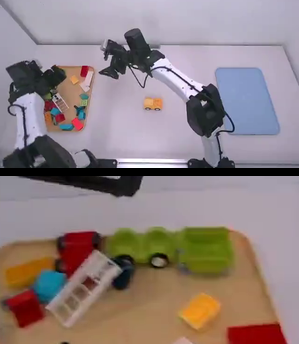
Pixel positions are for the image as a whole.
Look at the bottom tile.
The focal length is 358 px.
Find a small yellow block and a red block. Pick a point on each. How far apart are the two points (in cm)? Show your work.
Small yellow block: at (201, 310), depth: about 43.9 cm
Red block: at (256, 339), depth: about 40.9 cm
Gap across the image: about 6.9 cm
Depth gap = 43.9 - 40.9 = 3.0 cm
Straight-line distance = sqrt(gap across the image^2 + depth gap^2) = sqrt(6.9^2 + 3.0^2) = 7.5 cm
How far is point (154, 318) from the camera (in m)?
0.455
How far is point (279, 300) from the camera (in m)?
0.481
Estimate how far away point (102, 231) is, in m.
0.579
